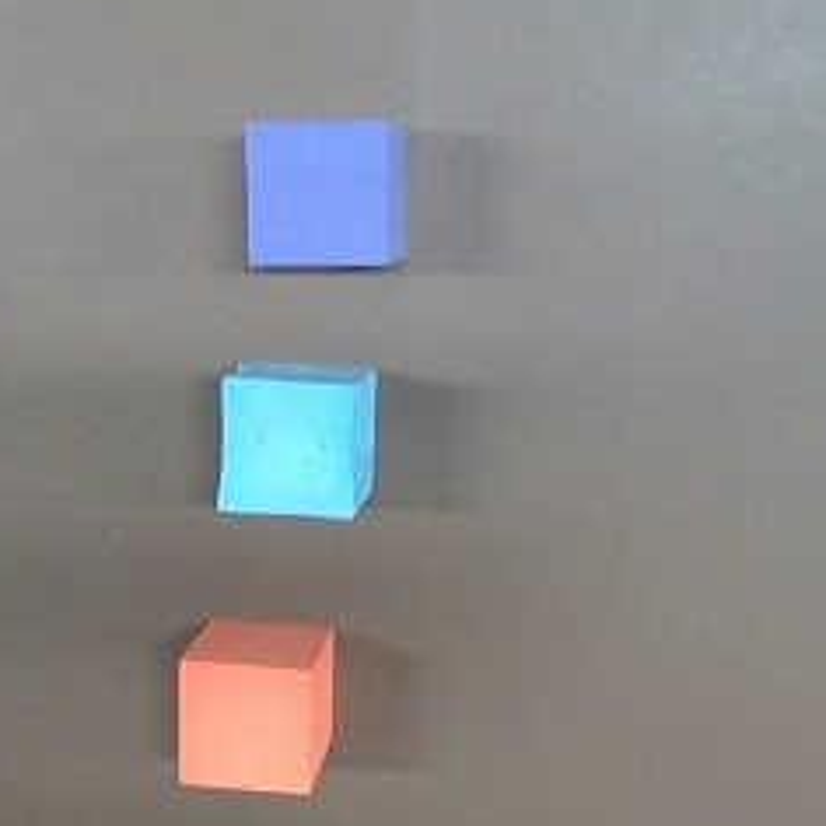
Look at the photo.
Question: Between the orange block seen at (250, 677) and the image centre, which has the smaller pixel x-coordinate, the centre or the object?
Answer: the object

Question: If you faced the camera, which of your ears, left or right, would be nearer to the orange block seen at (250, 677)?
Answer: right

